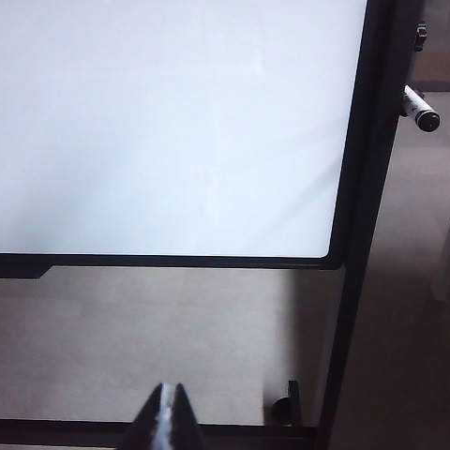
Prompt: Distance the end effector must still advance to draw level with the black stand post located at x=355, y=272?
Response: Something like 29.8 cm.

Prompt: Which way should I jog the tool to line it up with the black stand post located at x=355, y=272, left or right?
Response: Pretty sure it's right.

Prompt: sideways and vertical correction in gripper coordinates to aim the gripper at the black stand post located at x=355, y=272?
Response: The gripper should go 15.6 cm right and 19.7 cm down.

